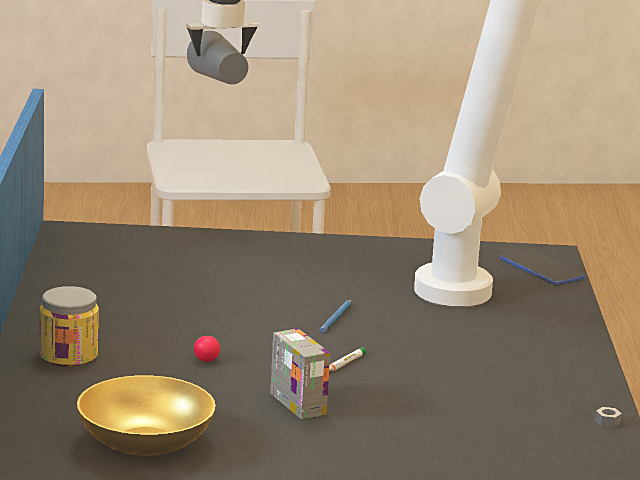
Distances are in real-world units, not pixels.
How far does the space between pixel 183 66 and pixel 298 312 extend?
3.072m

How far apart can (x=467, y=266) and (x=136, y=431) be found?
75.1 centimetres

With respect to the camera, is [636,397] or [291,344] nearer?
[291,344]

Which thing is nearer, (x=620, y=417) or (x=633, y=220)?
(x=620, y=417)

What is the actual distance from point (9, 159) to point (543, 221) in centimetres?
326.9

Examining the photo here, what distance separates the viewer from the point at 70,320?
114.52 inches

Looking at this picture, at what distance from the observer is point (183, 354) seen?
118.34 inches

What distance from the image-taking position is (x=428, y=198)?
321.0cm

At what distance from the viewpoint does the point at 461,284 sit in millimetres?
3248

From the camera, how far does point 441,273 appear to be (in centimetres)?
325.8

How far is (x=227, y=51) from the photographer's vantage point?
10.953 ft

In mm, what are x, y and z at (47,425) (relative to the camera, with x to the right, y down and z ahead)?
(-383, 261, 2750)

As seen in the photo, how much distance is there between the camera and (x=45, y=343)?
2.936m

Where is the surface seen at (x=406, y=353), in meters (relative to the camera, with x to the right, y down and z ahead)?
(0.135, 0.177, 3.055)

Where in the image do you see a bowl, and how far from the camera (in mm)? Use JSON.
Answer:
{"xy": [146, 413], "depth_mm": 2773}

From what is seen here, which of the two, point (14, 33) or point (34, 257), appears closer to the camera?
point (34, 257)

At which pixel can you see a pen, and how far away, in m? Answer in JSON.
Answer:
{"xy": [335, 316], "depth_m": 3.156}

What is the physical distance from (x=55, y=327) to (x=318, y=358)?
0.414 metres

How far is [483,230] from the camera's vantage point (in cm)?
601.9
